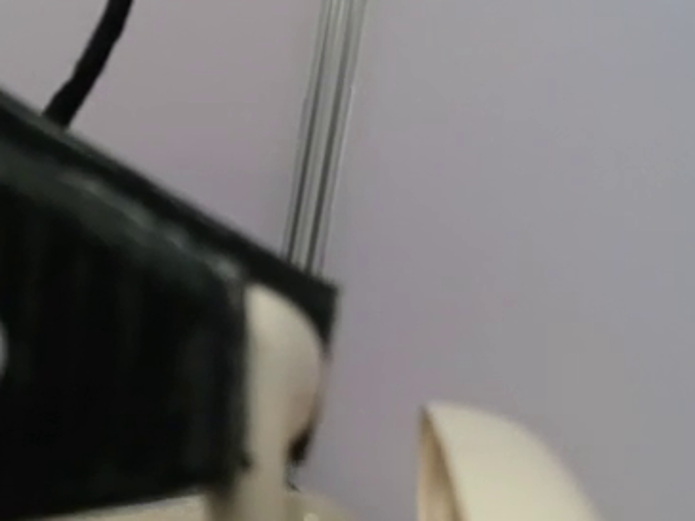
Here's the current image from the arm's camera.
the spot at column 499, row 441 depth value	0.096 m
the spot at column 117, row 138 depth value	0.812 m
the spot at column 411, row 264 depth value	0.883 m
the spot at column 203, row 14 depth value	0.840 m
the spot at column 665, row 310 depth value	0.695 m
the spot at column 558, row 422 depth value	0.760 m
